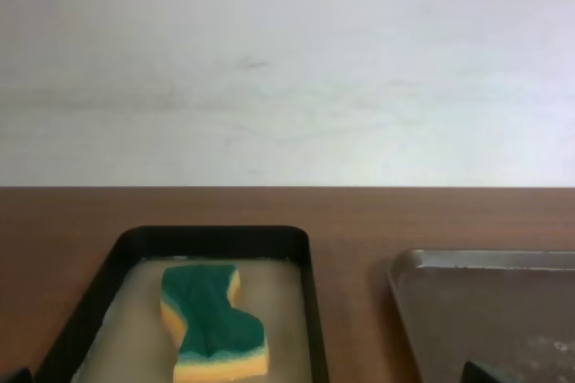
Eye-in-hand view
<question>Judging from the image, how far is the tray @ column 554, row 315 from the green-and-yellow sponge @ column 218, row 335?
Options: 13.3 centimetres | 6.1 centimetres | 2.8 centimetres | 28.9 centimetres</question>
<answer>28.9 centimetres</answer>
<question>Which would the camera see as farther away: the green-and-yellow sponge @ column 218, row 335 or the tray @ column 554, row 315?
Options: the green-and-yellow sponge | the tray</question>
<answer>the tray</answer>
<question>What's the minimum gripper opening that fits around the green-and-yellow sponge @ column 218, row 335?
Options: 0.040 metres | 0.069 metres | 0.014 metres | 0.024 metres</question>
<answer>0.069 metres</answer>
